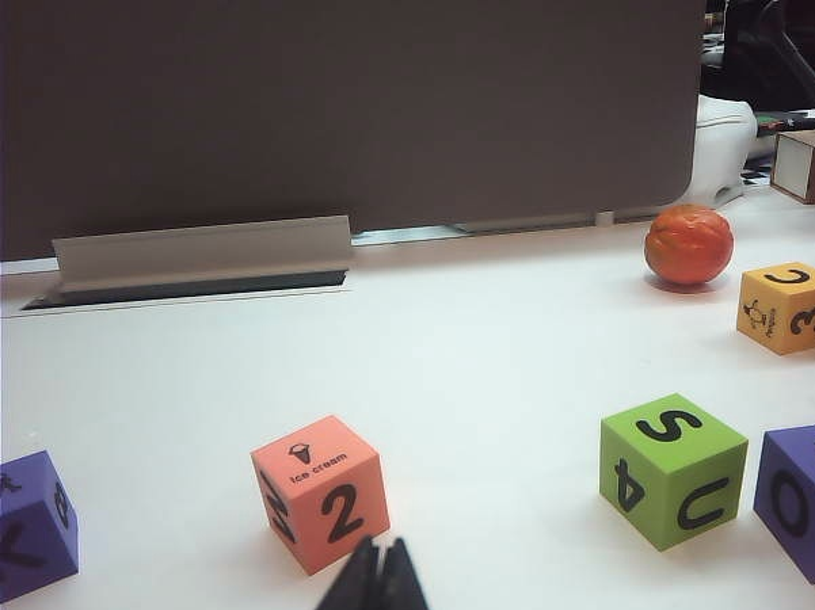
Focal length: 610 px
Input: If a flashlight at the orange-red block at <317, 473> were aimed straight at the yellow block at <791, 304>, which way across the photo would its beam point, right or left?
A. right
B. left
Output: A
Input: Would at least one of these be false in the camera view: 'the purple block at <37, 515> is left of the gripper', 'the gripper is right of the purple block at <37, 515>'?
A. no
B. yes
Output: A
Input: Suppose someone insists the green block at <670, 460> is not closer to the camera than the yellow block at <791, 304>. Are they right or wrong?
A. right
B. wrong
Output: B
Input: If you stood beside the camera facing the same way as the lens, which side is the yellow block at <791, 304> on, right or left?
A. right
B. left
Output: A
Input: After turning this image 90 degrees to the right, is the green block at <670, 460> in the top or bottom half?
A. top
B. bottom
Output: B
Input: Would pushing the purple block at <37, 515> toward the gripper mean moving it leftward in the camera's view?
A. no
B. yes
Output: A
